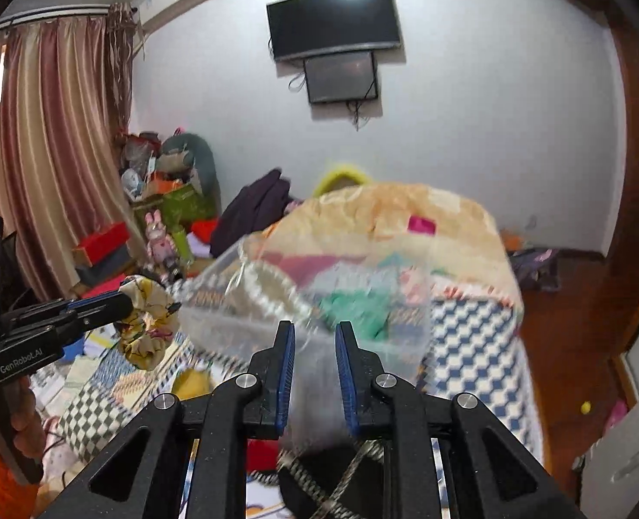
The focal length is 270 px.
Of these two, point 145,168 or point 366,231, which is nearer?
point 366,231

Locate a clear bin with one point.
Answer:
(242, 320)

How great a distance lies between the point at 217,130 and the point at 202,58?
23.11 inches

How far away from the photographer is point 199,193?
1.66m

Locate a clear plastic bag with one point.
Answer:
[314, 394]

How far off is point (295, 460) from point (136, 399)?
20.9 cm

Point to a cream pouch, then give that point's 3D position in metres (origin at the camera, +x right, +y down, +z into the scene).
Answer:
(272, 290), at (-0.048, 0.032, 0.269)

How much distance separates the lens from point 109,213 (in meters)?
1.41

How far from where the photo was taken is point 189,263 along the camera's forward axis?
1.05 m

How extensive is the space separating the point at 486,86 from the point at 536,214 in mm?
880

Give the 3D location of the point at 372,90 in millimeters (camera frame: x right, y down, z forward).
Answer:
(292, -915, 1219)

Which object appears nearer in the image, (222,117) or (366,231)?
(366,231)

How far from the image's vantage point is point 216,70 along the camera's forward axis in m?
1.37

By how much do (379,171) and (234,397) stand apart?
63.40 inches

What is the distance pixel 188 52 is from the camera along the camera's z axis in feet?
4.31

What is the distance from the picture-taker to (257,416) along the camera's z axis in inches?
2.54

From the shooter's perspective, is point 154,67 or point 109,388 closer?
point 109,388

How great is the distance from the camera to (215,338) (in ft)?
0.85

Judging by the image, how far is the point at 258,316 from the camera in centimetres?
24.8

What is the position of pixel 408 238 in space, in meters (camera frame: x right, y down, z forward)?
(0.232, -0.054, 0.667)
